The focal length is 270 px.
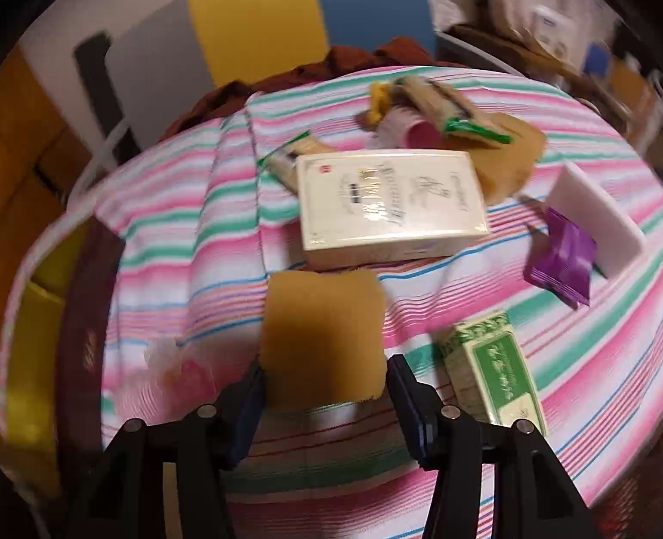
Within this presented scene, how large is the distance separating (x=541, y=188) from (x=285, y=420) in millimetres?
299

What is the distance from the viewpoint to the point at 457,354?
0.398 feet

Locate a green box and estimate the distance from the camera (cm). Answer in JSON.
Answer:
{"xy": [490, 368], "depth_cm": 10.8}

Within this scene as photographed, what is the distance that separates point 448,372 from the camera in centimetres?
13.2

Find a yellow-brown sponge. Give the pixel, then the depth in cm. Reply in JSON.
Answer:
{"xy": [322, 333], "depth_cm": 11.6}

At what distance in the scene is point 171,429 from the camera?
0.063 meters

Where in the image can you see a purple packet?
(563, 256)

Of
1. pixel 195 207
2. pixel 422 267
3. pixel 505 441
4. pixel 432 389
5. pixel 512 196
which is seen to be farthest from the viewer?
pixel 195 207

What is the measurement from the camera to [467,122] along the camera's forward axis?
0.140 metres

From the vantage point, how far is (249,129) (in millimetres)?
287

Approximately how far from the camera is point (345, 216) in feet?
0.420

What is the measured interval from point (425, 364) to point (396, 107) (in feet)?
0.706

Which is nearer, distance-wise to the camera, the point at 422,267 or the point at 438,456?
the point at 438,456

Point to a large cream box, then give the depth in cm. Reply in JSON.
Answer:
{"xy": [387, 204], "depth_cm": 12.8}

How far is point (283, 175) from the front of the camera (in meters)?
0.209

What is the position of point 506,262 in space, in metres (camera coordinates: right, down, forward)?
(0.126, -0.007, 0.162)

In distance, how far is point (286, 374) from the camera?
10.9 cm

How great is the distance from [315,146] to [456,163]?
0.132 metres

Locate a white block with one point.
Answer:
[597, 217]

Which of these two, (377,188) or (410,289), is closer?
(377,188)

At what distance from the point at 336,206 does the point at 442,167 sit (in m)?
0.064

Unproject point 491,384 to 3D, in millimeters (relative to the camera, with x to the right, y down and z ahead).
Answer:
(79, 54, 103)
